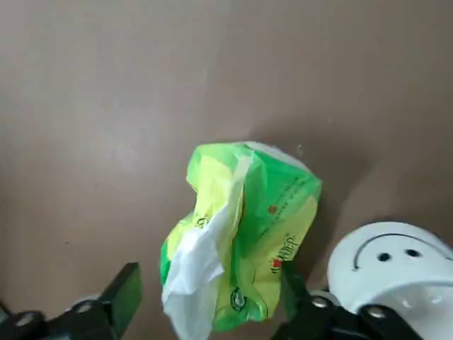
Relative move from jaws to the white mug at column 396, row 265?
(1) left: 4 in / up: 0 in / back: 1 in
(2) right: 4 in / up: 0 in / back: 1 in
(2) right: 4 in / up: 0 in / back: 1 in
